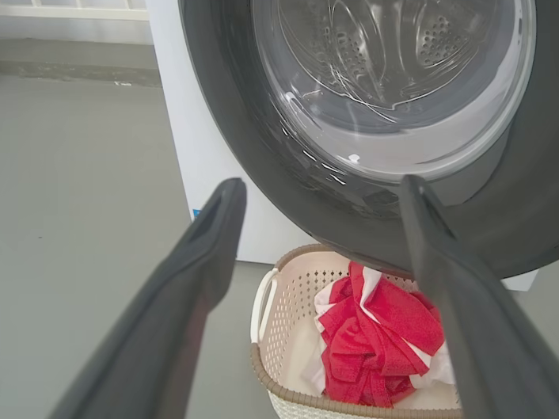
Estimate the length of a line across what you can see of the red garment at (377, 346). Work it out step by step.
Real size ≈ 15.7 cm
Edge pixels: (319, 319), (427, 370)
Size in the image = √((427 − 319)² + (370 − 319)²) = 119 px
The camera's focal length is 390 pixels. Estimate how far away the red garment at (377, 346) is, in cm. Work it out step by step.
Depth = focal length × real size ÷ size in the image = 390 × 15.7 ÷ 119 = 51.5 cm
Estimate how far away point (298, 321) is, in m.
0.584
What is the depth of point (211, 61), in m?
0.465
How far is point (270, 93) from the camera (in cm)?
48.1
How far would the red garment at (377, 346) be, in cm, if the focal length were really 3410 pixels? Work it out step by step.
Depth = focal length × real size ÷ size in the image = 3410 × 15.7 ÷ 119 = 449.9 cm
